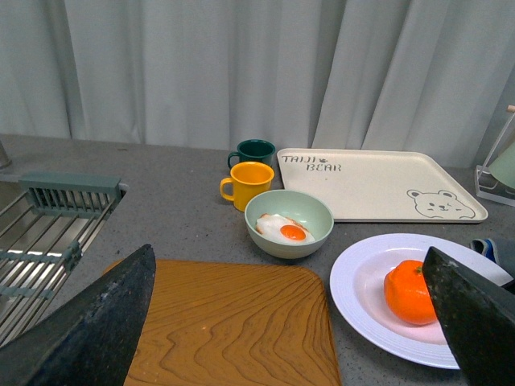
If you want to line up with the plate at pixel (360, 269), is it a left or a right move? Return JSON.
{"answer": "right"}
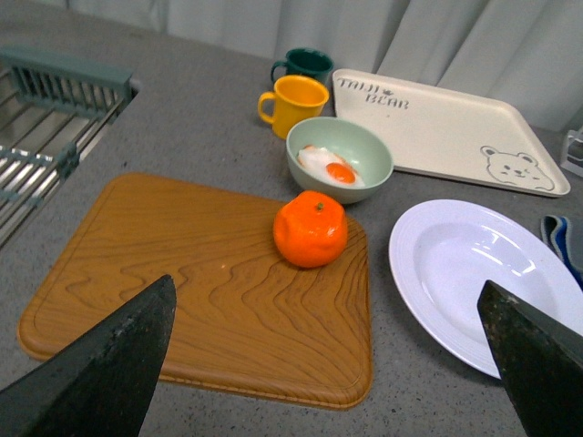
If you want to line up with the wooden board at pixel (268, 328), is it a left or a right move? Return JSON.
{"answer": "left"}
